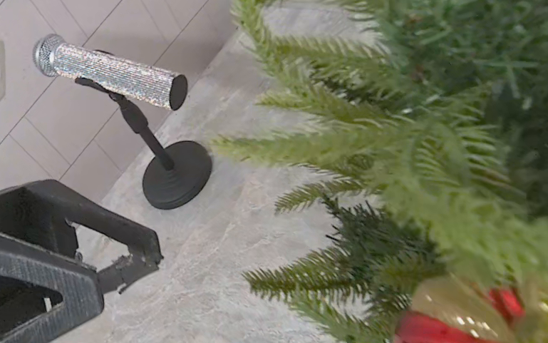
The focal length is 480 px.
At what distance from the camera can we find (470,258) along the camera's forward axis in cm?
15.7

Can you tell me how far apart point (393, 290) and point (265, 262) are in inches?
13.47

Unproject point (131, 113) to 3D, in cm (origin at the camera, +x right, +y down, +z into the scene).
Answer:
(-19.2, -7.2, 62.3)

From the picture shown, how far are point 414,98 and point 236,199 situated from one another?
1.536ft

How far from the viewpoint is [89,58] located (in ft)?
1.814

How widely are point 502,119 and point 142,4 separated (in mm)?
698

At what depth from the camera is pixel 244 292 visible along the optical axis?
58.3cm

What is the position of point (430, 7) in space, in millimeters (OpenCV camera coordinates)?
(48, -51, 188)

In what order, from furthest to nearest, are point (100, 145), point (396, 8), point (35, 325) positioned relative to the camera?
point (100, 145)
point (396, 8)
point (35, 325)

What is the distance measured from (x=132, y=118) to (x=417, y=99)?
0.478 metres

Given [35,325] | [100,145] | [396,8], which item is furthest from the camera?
[100,145]

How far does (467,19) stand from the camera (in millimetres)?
195

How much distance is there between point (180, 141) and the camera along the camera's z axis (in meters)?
0.756

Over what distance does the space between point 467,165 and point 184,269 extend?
1.648 feet

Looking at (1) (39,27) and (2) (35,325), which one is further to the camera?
(1) (39,27)

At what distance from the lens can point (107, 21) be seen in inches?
29.93

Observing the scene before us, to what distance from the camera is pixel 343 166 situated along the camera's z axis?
20.4cm

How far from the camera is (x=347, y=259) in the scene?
0.282 meters

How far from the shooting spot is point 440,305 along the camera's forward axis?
16.7 centimetres

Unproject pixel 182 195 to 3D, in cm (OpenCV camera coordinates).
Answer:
(-13.7, 3.4, 69.5)

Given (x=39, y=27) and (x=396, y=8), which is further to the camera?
(x=39, y=27)

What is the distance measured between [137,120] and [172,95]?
13.3 cm
